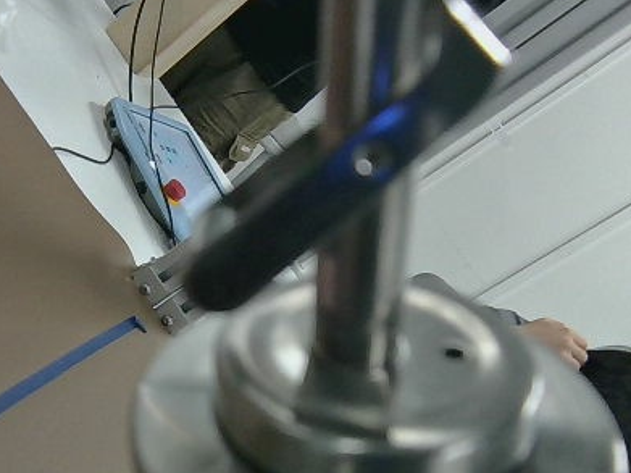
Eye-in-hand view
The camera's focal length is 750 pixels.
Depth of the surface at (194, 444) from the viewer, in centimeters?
Roughly 13.5cm from the viewpoint.

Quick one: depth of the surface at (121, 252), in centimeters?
Maybe 64.6cm.

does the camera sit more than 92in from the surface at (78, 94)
No

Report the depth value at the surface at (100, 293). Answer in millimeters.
About 583mm.

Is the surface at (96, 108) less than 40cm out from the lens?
No

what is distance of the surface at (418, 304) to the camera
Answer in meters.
I'd estimate 0.158m.

